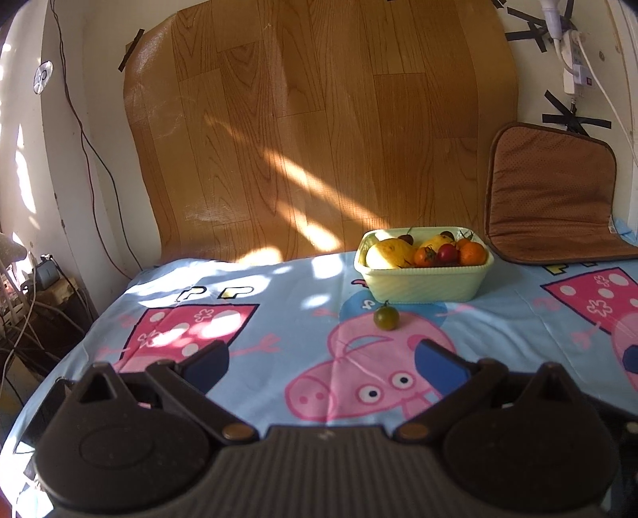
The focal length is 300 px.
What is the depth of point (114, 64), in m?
0.416
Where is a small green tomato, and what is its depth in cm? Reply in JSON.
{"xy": [385, 316], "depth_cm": 31.1}
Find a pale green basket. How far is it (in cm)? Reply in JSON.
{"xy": [424, 285], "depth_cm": 33.2}
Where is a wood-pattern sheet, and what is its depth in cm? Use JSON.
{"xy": [319, 132], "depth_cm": 47.7}
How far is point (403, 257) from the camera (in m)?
0.361
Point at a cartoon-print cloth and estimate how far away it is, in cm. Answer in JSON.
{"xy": [302, 302], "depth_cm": 39.8}
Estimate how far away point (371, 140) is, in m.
0.470
